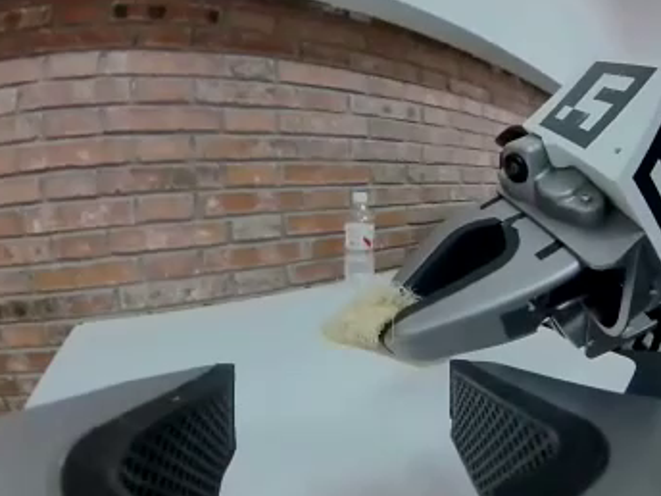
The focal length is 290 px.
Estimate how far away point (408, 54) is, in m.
0.76
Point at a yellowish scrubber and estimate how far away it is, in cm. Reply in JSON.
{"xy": [362, 320], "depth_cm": 14.3}
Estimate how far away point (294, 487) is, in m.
0.21
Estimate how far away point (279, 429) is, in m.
0.28
